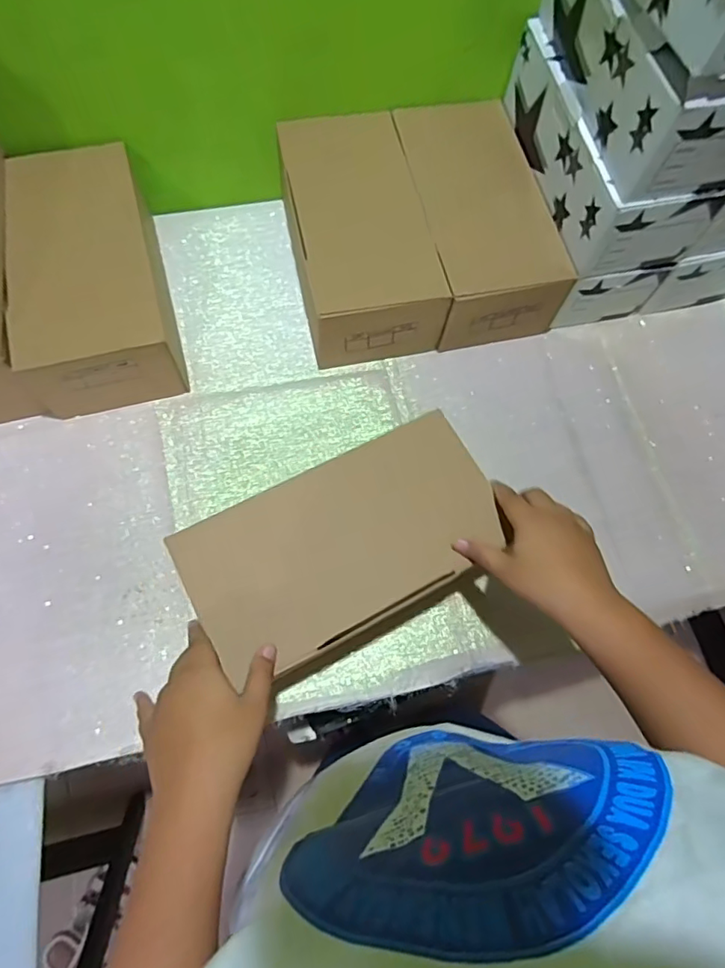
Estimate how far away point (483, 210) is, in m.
0.584
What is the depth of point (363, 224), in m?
0.563
